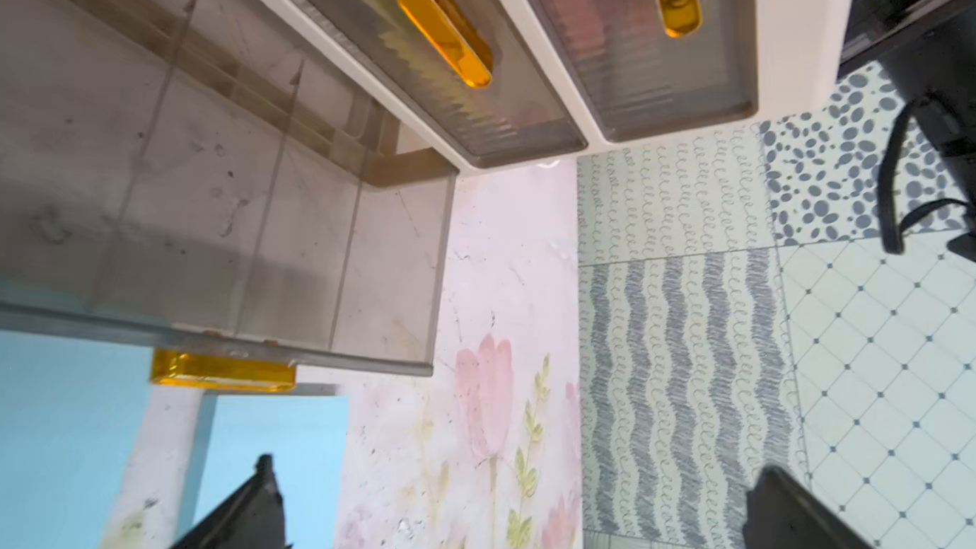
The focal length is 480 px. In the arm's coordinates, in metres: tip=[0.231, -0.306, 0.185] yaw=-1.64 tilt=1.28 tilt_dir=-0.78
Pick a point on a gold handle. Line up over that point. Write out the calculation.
Gold handle: at (425, 1)
Going straight down, the gripper lands at: (82, 465)
Gap right in the picture ≈ 0.002 m
Gap up in the picture ≈ 0.133 m
Picture right, in the arm's axes = (cos(yaw), sin(yaw)) = (cos(-1.64), sin(-1.64)) = (-0.069, -0.998)
Picture up, in the arm's axes = (-sin(yaw), cos(yaw)) = (0.998, -0.069)
Move = gap right × picture right + gap up × picture up = 0.002 × (-0.069, -0.998) + 0.133 × (0.998, -0.069) = (0.133, -0.011) m
Goal = tip + move = (0.231, -0.306) + (0.133, -0.011) = (0.364, -0.317) m
Distance to move = √(0.133² + (-0.011)²) = 0.133 m
Lined up before moving (within 0.02 m)? 0.133 ≥ 0.02, so no
